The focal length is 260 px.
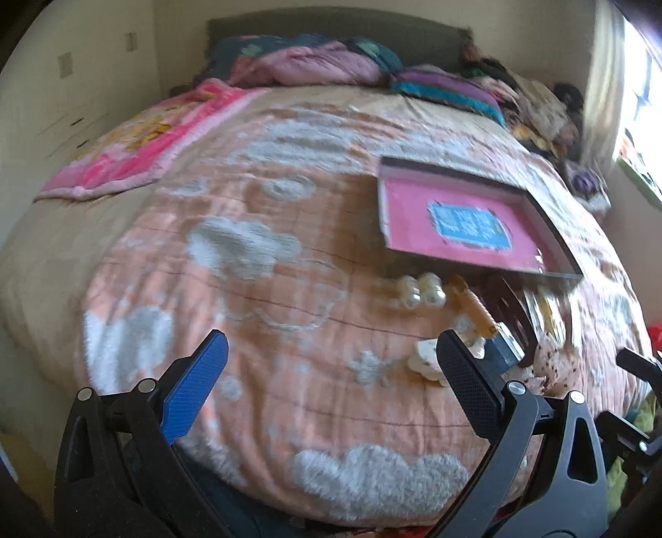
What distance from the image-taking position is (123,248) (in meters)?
0.265

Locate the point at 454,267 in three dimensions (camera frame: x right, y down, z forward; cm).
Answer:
(12.3, 0.4, 23.2)

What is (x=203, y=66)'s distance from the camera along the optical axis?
1.621m

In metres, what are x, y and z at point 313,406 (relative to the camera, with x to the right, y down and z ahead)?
(-0.014, 0.113, 0.178)

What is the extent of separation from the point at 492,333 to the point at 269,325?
7.78 inches

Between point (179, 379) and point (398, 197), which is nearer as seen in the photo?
point (179, 379)

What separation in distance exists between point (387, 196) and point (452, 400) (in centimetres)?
28.5

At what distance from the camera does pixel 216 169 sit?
406 millimetres

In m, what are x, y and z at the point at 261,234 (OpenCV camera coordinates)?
(-0.081, -0.035, 0.293)

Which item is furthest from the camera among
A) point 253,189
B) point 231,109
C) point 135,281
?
point 231,109

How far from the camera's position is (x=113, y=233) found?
0.293 m

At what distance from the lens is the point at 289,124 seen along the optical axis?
22.27 inches

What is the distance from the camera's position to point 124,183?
0.385 m

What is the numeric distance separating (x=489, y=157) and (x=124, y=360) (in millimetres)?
822

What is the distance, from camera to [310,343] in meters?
0.210

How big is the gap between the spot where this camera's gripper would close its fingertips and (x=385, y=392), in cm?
10.0

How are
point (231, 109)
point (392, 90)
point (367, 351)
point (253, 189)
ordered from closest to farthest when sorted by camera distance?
point (367, 351)
point (253, 189)
point (231, 109)
point (392, 90)

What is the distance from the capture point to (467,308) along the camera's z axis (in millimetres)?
215

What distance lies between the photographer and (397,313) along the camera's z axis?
23.2 cm

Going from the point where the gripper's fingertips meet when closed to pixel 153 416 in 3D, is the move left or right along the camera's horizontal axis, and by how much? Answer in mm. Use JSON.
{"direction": "left", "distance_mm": 48}

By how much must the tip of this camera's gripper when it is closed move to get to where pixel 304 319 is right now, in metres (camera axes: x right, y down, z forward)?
(-0.023, 0.015, 0.093)

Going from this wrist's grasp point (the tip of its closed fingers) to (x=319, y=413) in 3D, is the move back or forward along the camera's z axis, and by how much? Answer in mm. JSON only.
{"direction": "forward", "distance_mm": 45}

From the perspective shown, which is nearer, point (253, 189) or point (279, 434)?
point (279, 434)

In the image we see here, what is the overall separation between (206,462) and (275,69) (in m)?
1.382

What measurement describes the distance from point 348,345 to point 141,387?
17.3 cm

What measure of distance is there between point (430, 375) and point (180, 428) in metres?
0.189

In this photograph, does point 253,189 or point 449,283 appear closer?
point 449,283
